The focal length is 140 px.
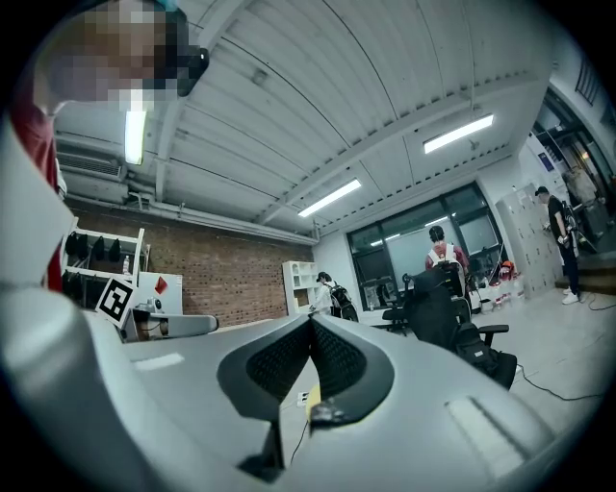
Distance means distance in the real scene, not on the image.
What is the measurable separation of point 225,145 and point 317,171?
1302mm

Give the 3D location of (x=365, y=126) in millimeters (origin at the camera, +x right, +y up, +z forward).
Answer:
(665, 1435, 1423)

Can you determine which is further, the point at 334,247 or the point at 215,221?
the point at 334,247

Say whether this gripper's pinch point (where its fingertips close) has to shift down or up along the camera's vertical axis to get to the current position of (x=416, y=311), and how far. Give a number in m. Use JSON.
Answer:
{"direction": "down", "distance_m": 0.391}

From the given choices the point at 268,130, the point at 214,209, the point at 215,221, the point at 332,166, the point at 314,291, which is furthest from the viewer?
the point at 314,291

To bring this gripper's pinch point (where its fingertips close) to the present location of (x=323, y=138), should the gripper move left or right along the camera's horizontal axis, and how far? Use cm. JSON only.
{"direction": "right", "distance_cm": 17.1}

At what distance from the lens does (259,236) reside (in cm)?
319.3

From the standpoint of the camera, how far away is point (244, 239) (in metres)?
2.884

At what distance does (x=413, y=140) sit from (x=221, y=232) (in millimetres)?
3595

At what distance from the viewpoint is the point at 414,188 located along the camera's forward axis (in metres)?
2.662

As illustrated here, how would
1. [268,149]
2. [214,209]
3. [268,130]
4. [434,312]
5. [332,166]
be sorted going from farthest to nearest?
1. [214,209]
2. [332,166]
3. [268,149]
4. [268,130]
5. [434,312]

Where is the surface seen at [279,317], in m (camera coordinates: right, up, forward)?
(-0.669, -1.596, 2.889)

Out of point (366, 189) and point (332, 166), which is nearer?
point (332, 166)

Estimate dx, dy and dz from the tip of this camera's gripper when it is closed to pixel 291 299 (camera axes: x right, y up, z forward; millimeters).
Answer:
(-415, -1155, 2899)

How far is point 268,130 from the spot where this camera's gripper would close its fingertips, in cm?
188.2

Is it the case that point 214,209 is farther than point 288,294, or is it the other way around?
point 288,294

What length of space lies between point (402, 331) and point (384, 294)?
117.6 centimetres

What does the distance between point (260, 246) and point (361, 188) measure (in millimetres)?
2450

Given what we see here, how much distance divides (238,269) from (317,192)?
6.875ft

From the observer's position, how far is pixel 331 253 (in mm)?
4013

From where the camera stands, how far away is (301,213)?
2527 mm

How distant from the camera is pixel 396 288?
302.4 centimetres

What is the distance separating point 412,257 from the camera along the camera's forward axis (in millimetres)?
2932

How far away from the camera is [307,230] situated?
4.213 metres

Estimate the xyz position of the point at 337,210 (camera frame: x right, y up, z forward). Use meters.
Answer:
(0.644, 0.792, 3.418)

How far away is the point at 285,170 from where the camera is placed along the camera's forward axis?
199.7 centimetres

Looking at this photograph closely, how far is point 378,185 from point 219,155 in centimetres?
275.0
